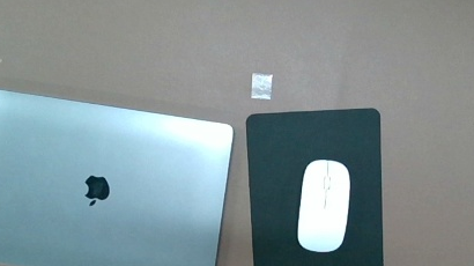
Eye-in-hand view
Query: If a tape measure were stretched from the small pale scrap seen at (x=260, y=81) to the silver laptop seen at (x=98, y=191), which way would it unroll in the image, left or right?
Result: left
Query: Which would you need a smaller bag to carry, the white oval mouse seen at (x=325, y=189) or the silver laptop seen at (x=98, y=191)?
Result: the white oval mouse
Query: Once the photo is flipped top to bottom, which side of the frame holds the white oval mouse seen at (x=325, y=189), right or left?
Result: right
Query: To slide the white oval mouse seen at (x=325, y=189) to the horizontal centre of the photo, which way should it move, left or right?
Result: left
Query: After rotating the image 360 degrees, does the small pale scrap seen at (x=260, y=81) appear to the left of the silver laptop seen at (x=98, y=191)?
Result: no
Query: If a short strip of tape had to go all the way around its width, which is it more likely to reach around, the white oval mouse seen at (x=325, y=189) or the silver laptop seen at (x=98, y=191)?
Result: the white oval mouse
